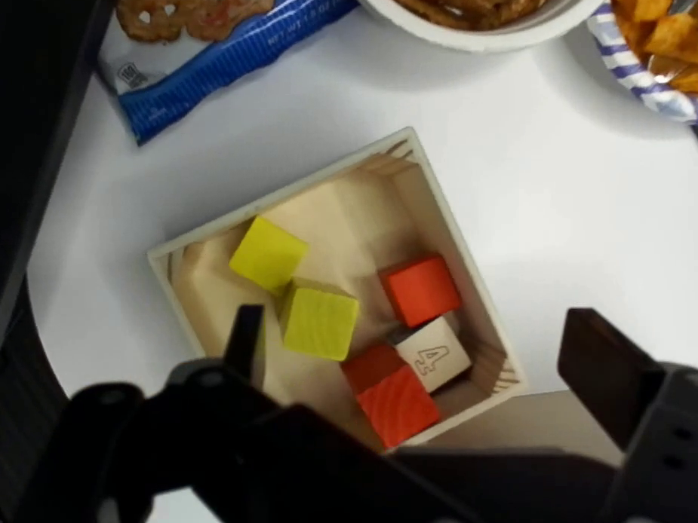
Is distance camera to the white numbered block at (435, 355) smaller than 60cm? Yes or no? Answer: yes
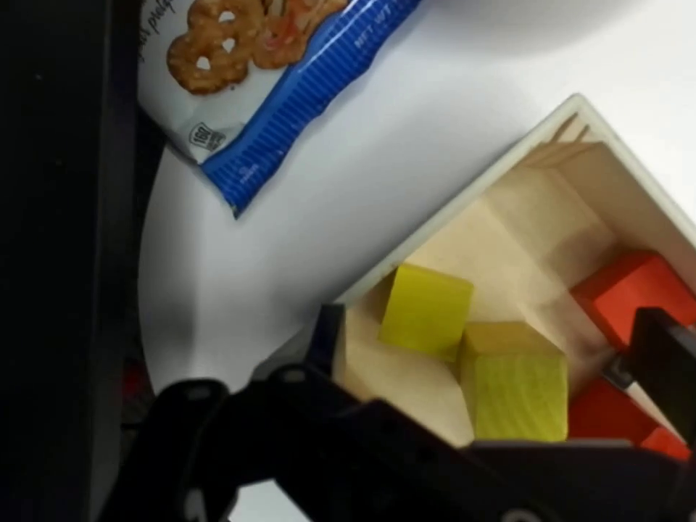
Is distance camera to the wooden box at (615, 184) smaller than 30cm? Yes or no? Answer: yes
